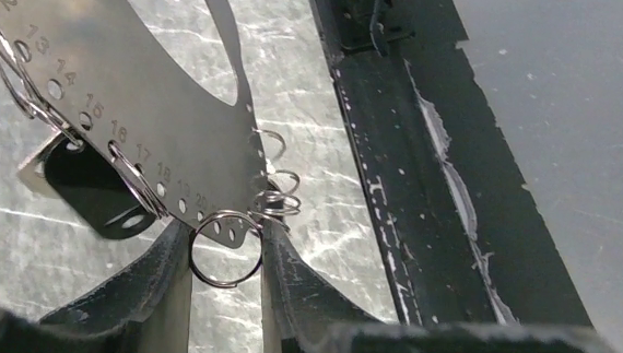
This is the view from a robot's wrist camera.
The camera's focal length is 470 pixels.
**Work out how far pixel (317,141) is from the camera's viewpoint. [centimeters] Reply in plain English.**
That's 42 cm.

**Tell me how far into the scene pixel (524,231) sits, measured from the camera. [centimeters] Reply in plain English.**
I'd estimate 37 cm.

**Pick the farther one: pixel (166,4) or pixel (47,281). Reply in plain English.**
That's pixel (166,4).

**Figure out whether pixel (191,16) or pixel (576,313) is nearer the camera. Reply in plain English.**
I'd say pixel (576,313).

